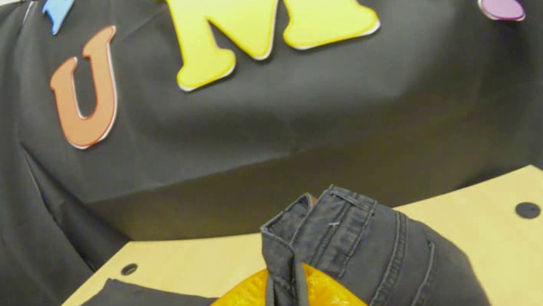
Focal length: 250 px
Pixel (x=285, y=48) vs pixel (x=229, y=212): is the first one farther from the camera?
Options: Yes | No

No

Pixel (x=419, y=112) vs pixel (x=163, y=102): is the first one farther from the camera?
Options: Yes | No

No

Pixel (x=367, y=79) vs pixel (x=151, y=61): is the first one farther from the camera?
Options: No | Yes

No

In three-dimensional space, how far apart are pixel (x=151, y=61) and pixel (x=229, y=212)?
Options: 65 centimetres | 38 centimetres

38 centimetres

